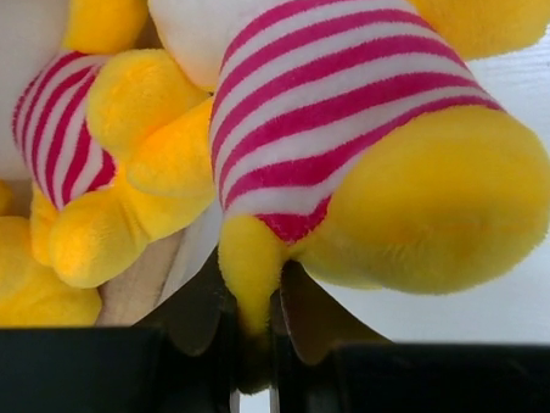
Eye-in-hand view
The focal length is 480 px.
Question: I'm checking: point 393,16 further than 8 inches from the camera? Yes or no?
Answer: No

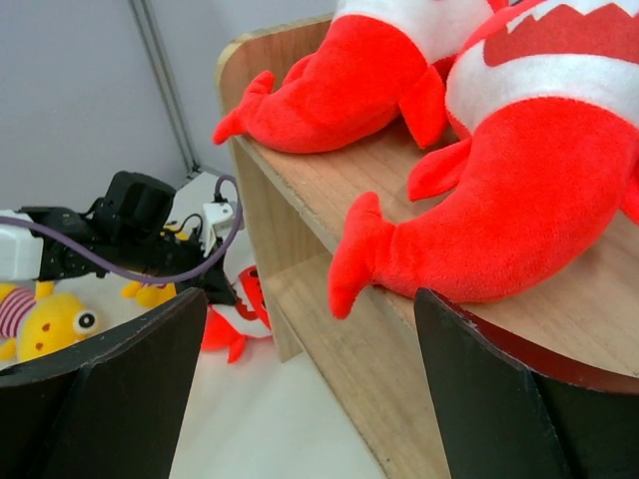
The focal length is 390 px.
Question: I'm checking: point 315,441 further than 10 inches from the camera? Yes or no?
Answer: Yes

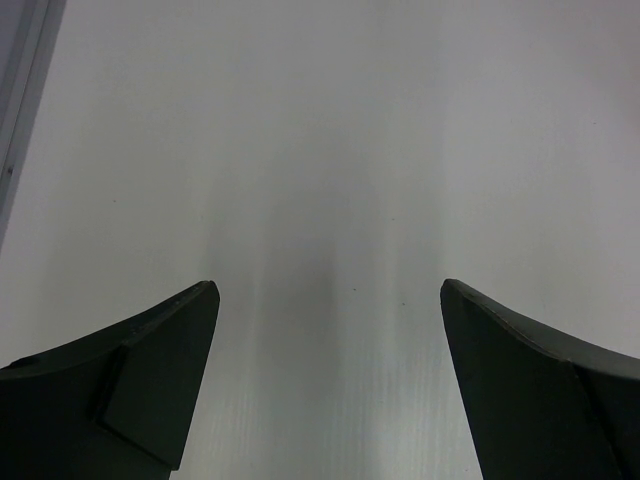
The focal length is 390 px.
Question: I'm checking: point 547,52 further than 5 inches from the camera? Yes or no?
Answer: Yes

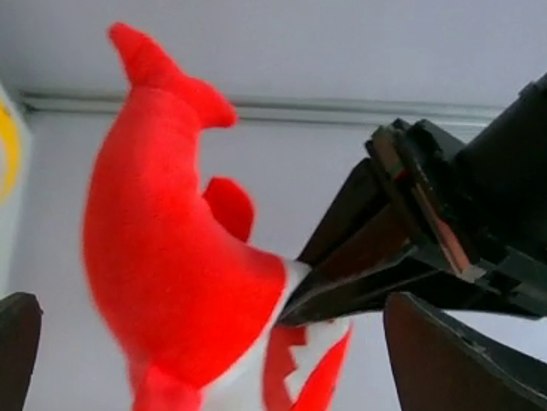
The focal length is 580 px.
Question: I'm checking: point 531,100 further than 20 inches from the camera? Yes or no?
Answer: No

